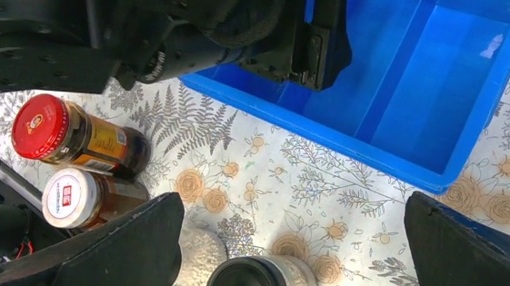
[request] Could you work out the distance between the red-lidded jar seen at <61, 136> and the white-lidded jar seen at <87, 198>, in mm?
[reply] 65 mm
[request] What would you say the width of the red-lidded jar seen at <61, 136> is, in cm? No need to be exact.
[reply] Somewhere near 6 cm.
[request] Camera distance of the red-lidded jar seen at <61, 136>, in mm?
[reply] It's about 369 mm away.
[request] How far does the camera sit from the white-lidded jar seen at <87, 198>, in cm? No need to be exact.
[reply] Around 39 cm.
